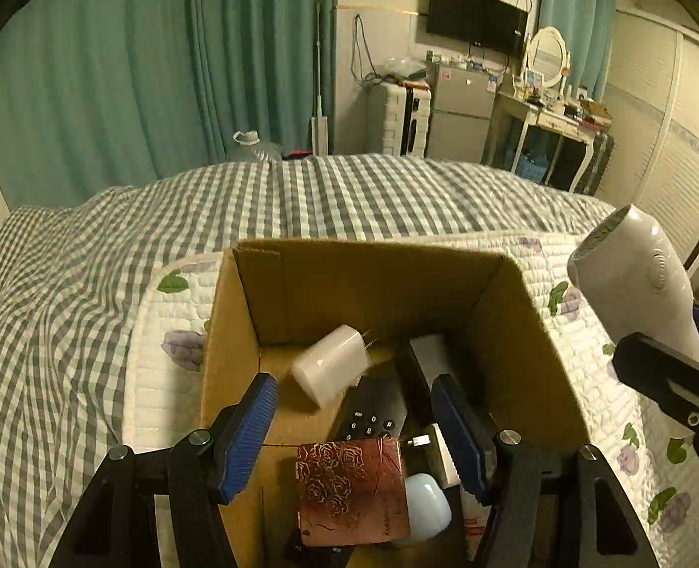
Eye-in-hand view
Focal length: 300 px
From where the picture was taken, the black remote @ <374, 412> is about 7.8 inches away.
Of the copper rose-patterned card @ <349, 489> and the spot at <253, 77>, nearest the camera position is the copper rose-patterned card @ <349, 489>.
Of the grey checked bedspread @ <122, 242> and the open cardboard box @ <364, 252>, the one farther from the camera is the grey checked bedspread.
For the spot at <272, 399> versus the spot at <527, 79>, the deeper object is the spot at <527, 79>.
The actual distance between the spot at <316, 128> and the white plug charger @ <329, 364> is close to 79.6 inches.
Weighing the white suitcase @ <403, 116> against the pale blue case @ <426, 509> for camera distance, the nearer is the pale blue case.
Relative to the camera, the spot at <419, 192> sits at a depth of 13.8 inches.
